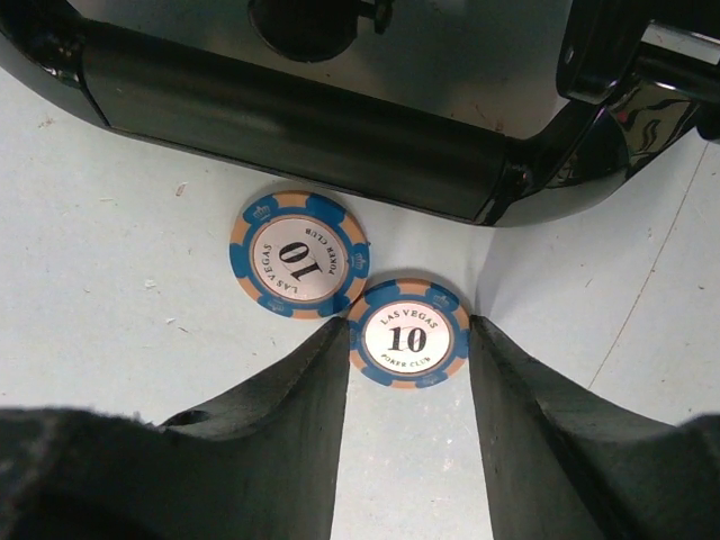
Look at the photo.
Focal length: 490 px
Which one is deeper in the image, the point at (360, 361) or the point at (325, 466)? the point at (360, 361)
Let me know whether the point at (592, 200) is farther from the camera than 18 cm. no
Estimate how far from the lens the point at (277, 84) is. 10.3 cm
Using depth, how far is the point at (56, 449) from the point at (360, 361)? 12.2 cm
